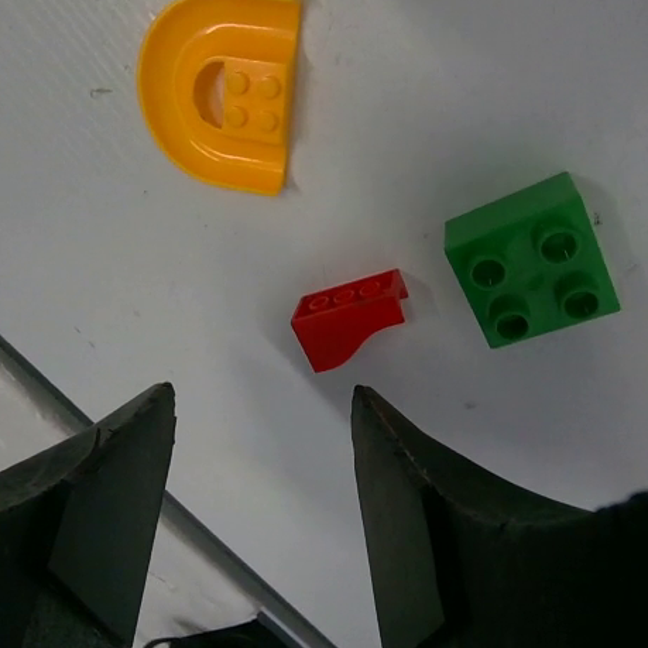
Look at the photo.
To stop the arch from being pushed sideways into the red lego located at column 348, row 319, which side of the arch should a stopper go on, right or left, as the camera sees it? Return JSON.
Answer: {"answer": "right"}
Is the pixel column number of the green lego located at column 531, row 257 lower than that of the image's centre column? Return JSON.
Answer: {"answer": "no"}
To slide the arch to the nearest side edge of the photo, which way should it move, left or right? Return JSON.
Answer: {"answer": "left"}
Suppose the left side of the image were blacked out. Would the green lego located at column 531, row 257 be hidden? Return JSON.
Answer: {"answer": "no"}
